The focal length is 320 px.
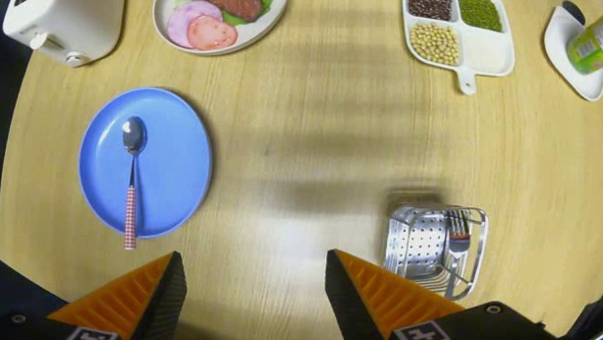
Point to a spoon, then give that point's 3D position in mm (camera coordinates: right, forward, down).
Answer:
(132,181), at (-209, 363, 21)

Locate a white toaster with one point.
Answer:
(70, 1)

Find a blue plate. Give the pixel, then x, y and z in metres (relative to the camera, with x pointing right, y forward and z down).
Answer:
[171, 156], at (-0.159, 0.372, -0.016)

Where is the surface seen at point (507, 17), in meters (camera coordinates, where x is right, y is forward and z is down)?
(0.309, 0.341, -0.230)

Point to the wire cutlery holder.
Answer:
(423, 244)

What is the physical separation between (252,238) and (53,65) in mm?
487

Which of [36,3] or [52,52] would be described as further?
[52,52]

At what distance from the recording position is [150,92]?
366 mm

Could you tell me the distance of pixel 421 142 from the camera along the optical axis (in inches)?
13.89

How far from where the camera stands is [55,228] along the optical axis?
0.39 metres

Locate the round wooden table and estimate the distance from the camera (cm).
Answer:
(323, 107), 36.8 cm

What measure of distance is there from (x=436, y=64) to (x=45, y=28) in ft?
1.63

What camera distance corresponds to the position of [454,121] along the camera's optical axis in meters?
0.35

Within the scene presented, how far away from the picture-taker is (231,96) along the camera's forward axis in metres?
0.38

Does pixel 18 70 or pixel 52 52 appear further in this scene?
pixel 18 70

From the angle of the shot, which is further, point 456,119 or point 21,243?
point 21,243

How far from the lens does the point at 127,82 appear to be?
0.40m

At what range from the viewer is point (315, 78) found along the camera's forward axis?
0.37 m

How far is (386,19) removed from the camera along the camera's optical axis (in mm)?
366

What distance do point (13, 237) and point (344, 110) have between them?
2.020 feet

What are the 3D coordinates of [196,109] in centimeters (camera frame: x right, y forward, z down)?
(-13.1, 38.4, -8.6)

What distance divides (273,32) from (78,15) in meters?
0.27
